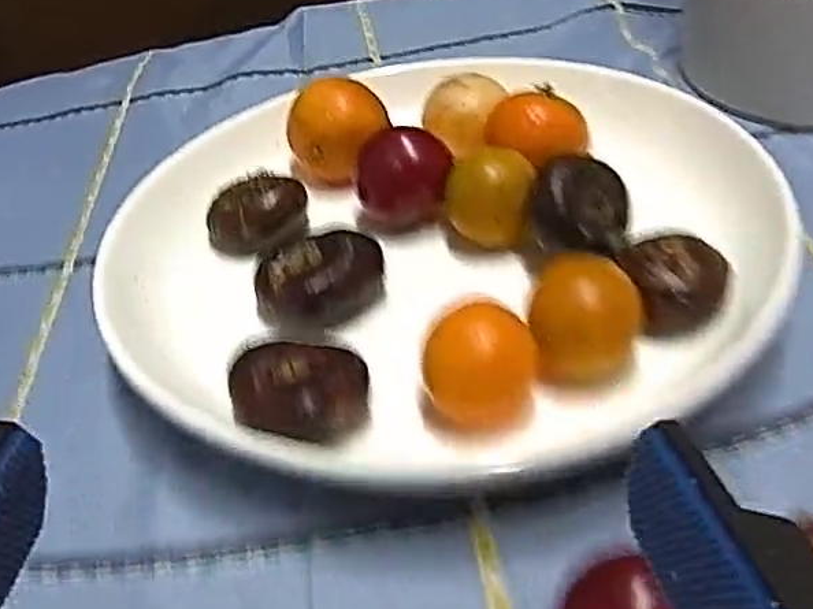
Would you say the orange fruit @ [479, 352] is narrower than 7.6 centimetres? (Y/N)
Y
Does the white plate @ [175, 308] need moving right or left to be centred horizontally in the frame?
right
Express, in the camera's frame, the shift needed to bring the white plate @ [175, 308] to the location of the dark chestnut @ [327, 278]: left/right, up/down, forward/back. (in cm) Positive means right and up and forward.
[5.7, 1.3, -2.0]
